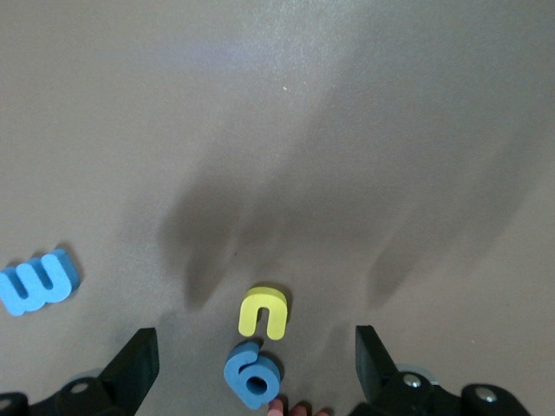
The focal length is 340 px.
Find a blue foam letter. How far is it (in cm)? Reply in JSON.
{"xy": [251, 374], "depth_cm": 17.1}
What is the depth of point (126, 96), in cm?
15.1
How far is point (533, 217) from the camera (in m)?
0.162
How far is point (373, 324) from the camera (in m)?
0.174
